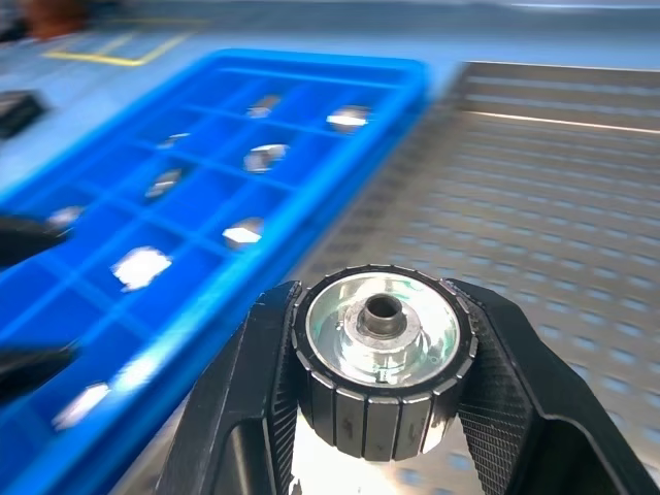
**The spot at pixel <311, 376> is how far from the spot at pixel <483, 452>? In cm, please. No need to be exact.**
3 centimetres or so.

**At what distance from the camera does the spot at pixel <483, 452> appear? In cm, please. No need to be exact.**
It's about 7 centimetres away.

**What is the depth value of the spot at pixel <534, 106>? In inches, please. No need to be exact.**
Its depth is about 12 inches.

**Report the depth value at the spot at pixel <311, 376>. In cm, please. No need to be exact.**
7 centimetres.

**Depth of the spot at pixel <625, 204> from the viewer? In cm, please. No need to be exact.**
Approximately 24 centimetres.

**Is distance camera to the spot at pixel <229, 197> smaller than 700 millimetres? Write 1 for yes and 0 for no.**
1

